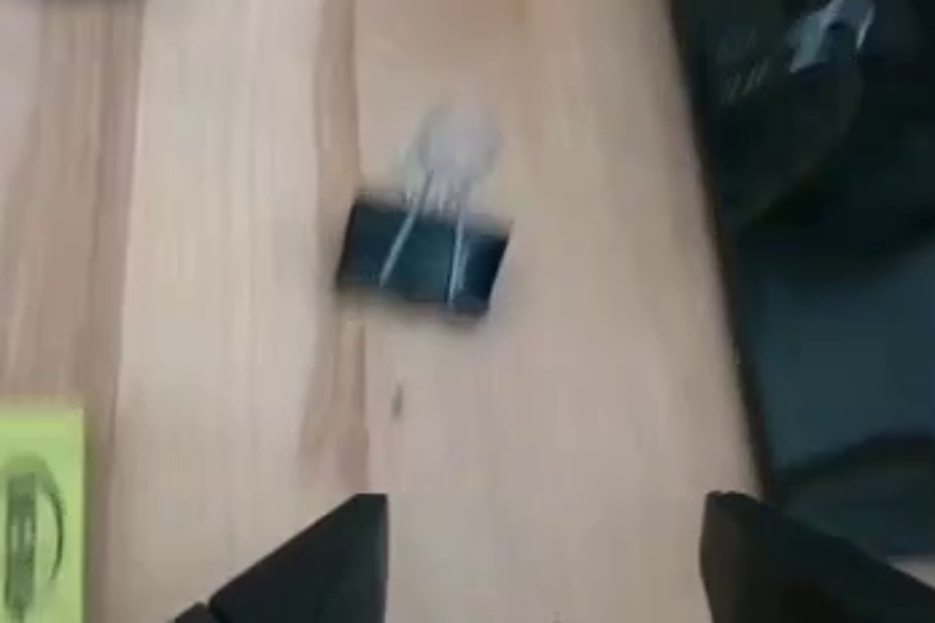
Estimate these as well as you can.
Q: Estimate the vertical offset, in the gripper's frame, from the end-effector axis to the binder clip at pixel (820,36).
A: 2.3 inches up.
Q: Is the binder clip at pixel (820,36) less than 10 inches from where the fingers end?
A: Yes.
